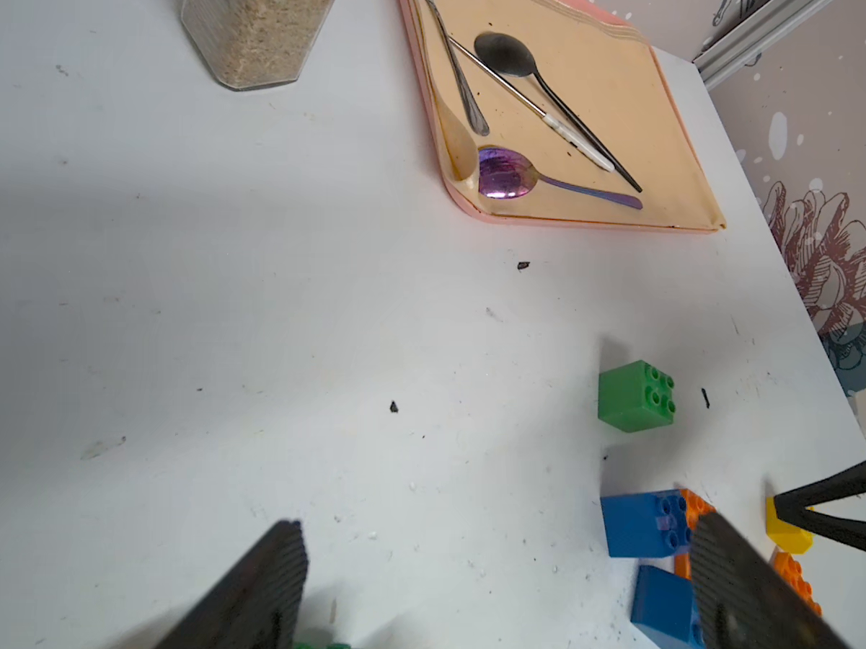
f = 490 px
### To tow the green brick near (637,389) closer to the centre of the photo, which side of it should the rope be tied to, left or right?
Left

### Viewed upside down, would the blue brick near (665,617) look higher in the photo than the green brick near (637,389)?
Yes

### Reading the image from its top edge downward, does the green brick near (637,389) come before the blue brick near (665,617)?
Yes

